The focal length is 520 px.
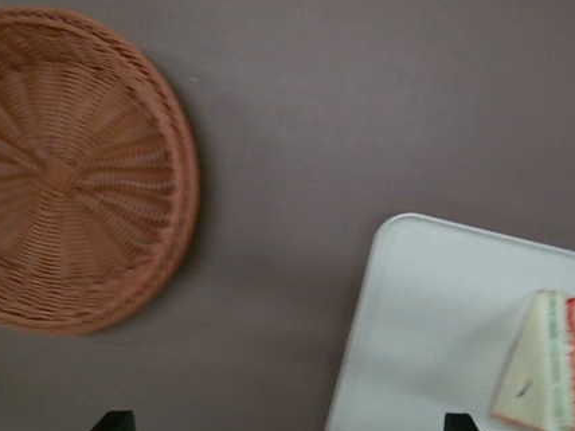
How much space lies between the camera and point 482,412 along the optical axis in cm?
51.1

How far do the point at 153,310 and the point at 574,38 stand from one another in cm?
49.0

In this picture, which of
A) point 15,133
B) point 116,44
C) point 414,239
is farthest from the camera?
point 15,133

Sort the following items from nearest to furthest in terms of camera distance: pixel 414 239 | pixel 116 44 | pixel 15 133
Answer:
pixel 116 44 → pixel 414 239 → pixel 15 133

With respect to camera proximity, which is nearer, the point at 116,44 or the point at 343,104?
the point at 116,44

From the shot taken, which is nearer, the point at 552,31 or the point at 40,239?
the point at 552,31

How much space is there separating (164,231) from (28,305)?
156 mm

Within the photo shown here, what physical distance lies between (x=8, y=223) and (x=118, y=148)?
14.0 centimetres

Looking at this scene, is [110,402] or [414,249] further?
[110,402]

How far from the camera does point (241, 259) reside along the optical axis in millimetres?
531

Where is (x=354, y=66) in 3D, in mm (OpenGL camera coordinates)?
(65, 142, -503)

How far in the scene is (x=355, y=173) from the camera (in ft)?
1.676

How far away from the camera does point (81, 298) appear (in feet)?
1.721

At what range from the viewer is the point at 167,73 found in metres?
0.526

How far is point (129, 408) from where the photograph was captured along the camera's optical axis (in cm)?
56.0

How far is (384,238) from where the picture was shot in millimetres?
509

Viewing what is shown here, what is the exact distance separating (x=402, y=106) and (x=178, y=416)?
39.6cm

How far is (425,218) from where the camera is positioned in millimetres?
503

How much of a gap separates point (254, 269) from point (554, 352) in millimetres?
295

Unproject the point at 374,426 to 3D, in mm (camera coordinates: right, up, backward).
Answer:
(91, -221, -525)

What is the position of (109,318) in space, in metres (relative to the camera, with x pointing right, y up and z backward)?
(-0.164, -0.097, -0.493)

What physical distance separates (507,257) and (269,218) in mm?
239

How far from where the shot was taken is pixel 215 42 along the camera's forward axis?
518mm
